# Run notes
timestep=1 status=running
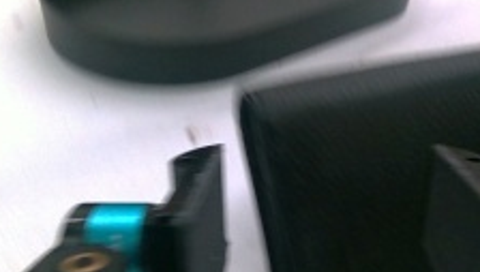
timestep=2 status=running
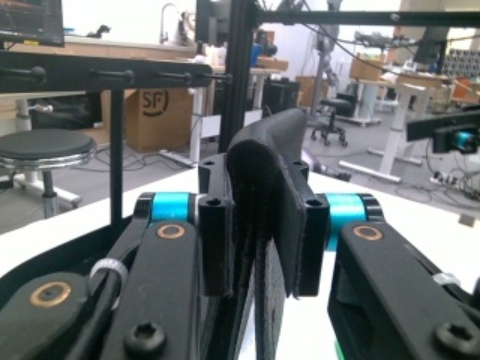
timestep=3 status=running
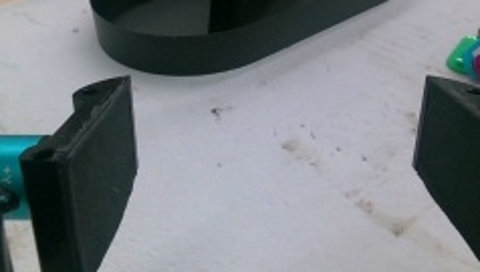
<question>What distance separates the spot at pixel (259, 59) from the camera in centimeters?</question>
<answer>30.1 cm</answer>
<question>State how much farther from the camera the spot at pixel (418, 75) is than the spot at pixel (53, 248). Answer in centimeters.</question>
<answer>20.8 cm</answer>
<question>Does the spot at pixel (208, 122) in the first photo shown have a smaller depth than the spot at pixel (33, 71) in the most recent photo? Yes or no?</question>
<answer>yes</answer>
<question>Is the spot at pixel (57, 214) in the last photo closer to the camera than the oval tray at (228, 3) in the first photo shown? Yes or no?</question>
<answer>yes</answer>
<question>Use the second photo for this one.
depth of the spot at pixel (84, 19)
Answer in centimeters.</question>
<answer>261.0 cm</answer>
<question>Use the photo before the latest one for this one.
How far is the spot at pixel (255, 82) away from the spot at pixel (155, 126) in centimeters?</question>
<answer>93.5 cm</answer>
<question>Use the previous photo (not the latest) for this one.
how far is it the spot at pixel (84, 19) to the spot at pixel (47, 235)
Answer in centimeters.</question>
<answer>283.5 cm</answer>
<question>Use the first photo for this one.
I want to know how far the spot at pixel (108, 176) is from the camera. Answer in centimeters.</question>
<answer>21.5 cm</answer>
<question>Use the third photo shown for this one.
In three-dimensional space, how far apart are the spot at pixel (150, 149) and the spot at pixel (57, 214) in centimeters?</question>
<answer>16.5 cm</answer>
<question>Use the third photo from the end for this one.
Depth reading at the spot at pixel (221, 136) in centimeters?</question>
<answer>24.0 cm</answer>
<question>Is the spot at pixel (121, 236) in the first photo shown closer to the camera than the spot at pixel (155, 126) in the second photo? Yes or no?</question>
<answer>yes</answer>
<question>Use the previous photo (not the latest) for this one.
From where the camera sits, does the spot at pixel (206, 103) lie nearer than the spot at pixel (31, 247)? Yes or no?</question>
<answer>no</answer>
